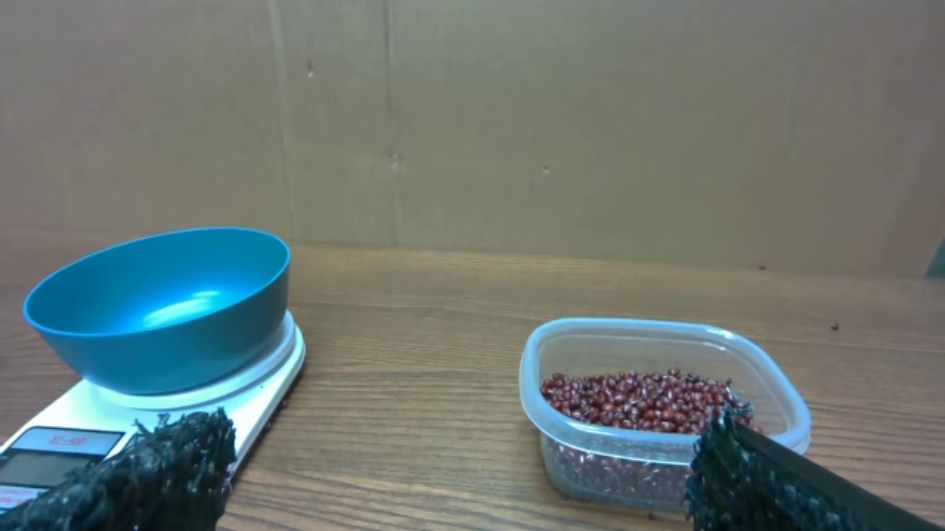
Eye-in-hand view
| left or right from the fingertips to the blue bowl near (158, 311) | left |
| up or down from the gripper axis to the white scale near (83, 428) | down |
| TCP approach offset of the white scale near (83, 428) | 16.9 centimeters |
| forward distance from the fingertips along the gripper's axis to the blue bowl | 27.6 centimeters |
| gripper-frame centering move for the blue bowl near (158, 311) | left by 26.4 centimeters, down by 13.4 centimeters |
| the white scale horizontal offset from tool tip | left by 25.8 centimeters |
